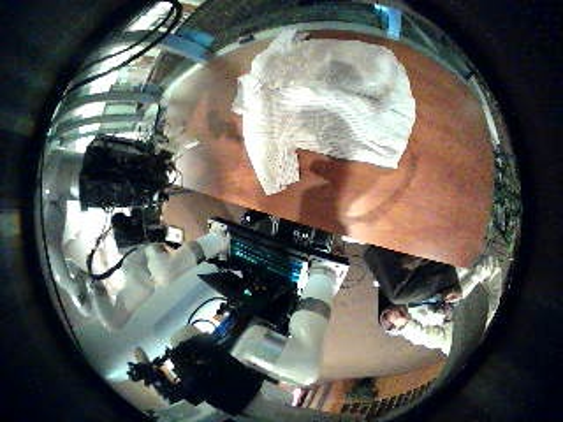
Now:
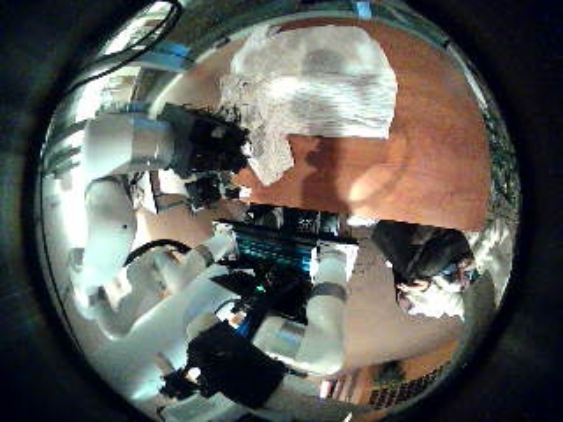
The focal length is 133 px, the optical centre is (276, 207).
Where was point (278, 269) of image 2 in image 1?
[267, 276]
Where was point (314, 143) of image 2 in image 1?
[322, 161]
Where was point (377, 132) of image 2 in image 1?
[387, 162]
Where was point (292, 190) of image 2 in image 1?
[292, 204]
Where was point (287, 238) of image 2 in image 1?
[280, 247]
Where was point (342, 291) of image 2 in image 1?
[326, 308]
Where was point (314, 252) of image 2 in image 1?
[304, 265]
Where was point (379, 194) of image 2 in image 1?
[376, 220]
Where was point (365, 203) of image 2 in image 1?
[361, 227]
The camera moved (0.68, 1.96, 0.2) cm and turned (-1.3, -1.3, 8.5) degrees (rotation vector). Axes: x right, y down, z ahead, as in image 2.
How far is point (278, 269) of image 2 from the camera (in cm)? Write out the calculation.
In image 1: (267, 276)
Lens distortion: small
With the camera's turn undone = (267, 276) rotated by (1.3, 1.3, -8.5) degrees = (280, 273)
Shift in y = 273 − 269 = 4 px, too small to triangulate
Depth by eye ≈ 51.0 cm
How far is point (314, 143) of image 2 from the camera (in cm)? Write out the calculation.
In image 1: (322, 161)
Lens distortion: too large to triangulate
Depth by eye ≈ 27.9 cm
